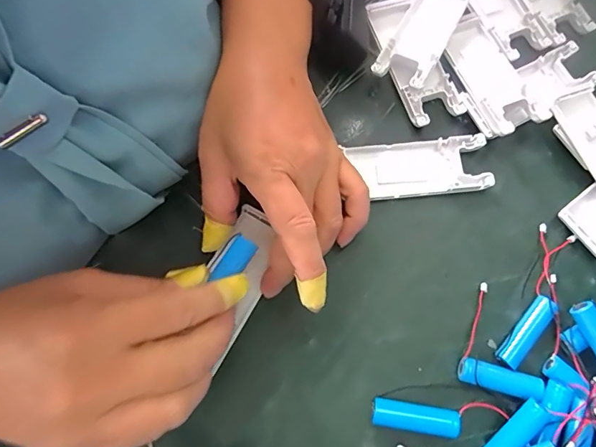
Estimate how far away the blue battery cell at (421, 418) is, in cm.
25.1
